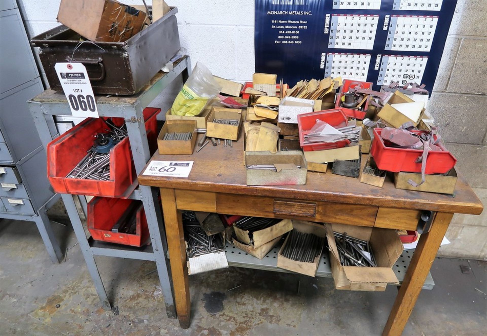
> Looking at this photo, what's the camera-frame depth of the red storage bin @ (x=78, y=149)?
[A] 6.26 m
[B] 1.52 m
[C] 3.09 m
B
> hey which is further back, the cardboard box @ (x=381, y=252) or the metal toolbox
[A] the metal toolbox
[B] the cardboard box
B
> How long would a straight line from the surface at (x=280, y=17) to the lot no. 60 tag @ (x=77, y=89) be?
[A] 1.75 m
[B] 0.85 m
B
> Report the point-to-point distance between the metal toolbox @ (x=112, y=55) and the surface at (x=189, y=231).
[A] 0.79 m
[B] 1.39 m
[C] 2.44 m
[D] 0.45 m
A
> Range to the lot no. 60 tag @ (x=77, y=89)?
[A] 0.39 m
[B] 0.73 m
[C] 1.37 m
C
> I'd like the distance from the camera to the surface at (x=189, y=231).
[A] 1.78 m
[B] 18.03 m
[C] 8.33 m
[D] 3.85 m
A
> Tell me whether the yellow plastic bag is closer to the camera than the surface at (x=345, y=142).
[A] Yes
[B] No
B
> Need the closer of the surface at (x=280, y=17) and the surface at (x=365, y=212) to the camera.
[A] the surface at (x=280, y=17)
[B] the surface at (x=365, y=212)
B
